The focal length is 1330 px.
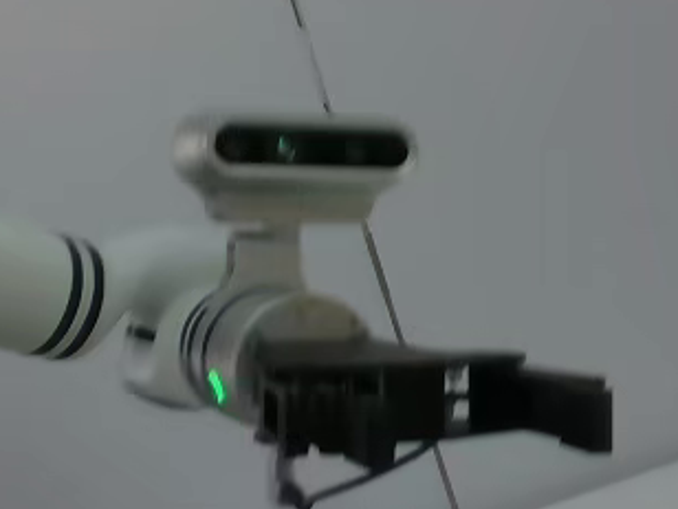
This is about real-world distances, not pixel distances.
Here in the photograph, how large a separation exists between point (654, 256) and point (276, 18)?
0.988ft

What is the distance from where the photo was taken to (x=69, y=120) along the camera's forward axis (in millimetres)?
869

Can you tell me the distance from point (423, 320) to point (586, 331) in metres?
0.112

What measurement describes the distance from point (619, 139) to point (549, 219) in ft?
0.231

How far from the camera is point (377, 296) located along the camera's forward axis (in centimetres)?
89.7

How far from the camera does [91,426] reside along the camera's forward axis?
889 mm

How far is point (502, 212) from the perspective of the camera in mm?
897

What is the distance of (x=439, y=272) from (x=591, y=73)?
16.6 cm

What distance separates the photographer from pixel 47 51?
0.863m

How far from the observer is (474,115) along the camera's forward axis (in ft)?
2.914

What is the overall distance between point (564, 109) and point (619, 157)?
0.050 metres

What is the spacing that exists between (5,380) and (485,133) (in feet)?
1.176

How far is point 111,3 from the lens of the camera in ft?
2.829

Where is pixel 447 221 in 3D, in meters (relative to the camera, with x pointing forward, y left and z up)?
(0.895, -0.073, 0.022)

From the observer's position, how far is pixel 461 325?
904 millimetres

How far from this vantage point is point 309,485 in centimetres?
90.7

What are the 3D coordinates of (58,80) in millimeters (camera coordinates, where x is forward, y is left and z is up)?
(865, 182, 113)

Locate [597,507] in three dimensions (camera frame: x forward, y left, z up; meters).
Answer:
(0.877, -0.169, -0.166)
